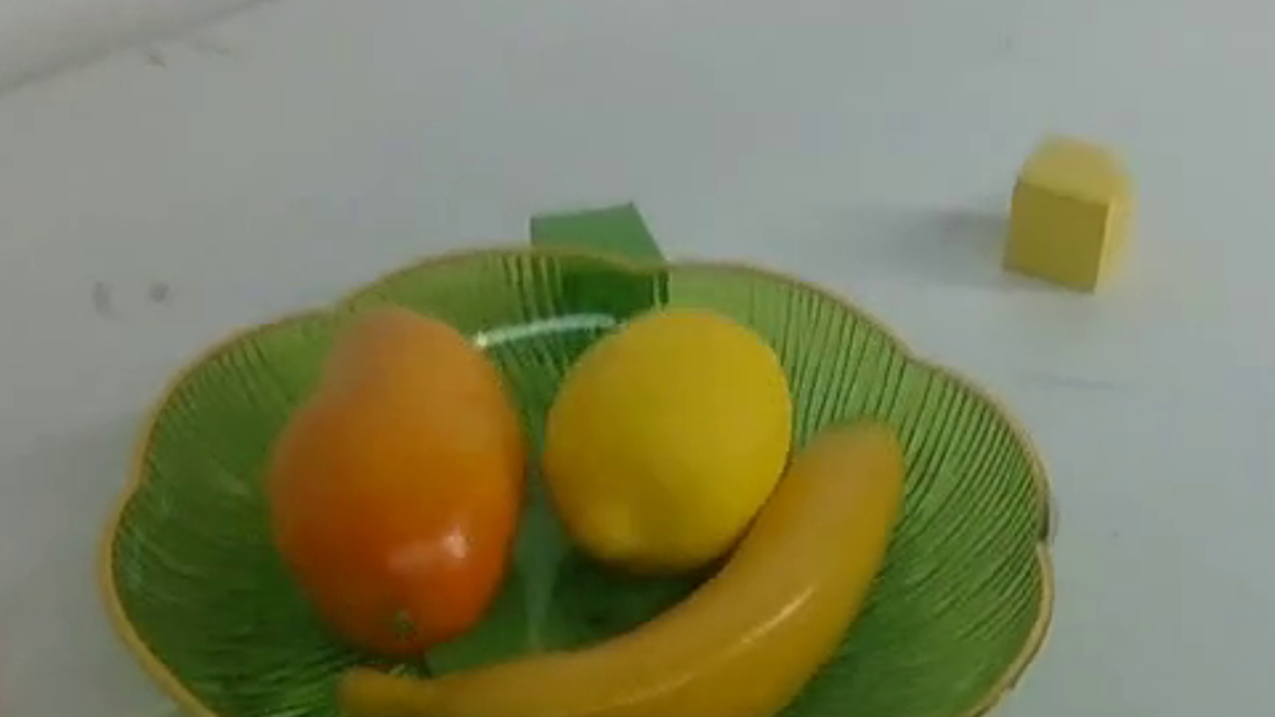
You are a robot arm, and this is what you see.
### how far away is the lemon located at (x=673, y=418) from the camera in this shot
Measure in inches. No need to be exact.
Approx. 25in.

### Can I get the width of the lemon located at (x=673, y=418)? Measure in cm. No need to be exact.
Approx. 6cm.

